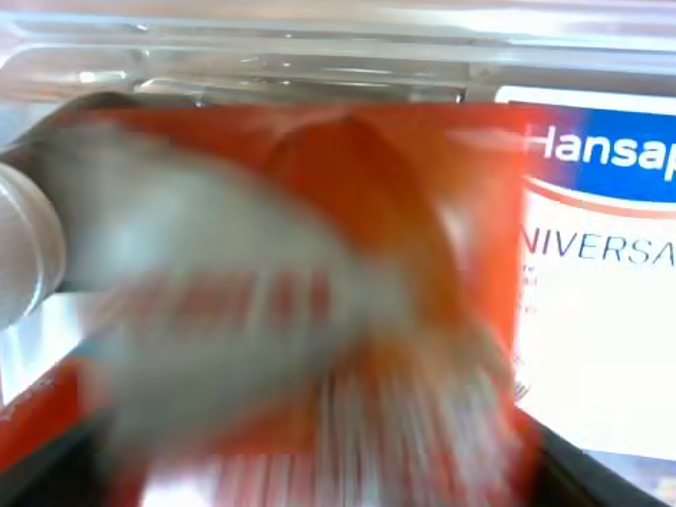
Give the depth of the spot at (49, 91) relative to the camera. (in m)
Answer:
0.167 metres
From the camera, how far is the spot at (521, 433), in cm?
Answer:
7.8 centimetres
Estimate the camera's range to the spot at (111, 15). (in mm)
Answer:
159 millimetres
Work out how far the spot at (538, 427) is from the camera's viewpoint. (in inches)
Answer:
3.1 inches
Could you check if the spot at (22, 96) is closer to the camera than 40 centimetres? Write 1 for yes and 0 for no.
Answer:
1
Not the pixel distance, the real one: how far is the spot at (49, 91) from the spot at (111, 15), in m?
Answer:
0.038 metres
